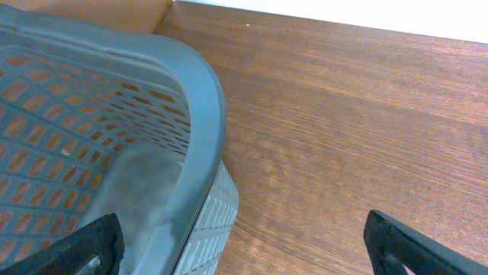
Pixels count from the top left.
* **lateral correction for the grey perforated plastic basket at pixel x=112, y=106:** left
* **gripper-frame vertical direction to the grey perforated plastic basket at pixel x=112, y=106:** down
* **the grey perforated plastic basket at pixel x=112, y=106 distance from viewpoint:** 293 millimeters
